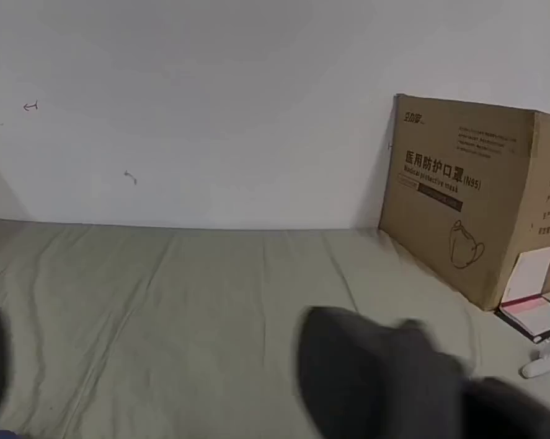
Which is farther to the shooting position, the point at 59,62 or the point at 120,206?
the point at 120,206

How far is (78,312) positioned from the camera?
61.3cm

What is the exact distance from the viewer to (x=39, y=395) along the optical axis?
40.7cm

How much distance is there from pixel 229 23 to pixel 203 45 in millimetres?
109

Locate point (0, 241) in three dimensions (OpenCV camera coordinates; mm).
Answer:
(-762, 93, 790)

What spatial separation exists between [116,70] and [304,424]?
1.001 metres

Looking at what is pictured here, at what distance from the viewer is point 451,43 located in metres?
1.226

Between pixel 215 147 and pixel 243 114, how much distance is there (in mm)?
136

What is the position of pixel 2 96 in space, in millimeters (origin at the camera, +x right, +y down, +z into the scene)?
(-824, -370, 806)

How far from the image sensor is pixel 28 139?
0.882m

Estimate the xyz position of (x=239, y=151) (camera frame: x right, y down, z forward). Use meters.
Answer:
(-0.111, -0.216, 1.109)

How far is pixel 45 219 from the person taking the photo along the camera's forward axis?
98.9 cm

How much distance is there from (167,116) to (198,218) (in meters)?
0.348

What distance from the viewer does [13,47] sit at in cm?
76.5

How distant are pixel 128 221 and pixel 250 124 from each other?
0.506m

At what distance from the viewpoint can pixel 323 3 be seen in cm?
102.7

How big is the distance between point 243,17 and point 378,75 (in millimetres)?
518

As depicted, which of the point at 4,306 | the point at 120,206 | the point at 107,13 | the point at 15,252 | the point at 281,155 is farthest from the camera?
the point at 281,155

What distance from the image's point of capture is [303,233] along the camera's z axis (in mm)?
1230

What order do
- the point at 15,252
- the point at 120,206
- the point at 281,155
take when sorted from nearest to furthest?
the point at 15,252 < the point at 120,206 < the point at 281,155

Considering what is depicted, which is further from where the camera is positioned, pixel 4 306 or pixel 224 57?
pixel 224 57

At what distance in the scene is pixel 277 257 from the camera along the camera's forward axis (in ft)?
3.325

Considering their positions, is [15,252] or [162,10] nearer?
[15,252]
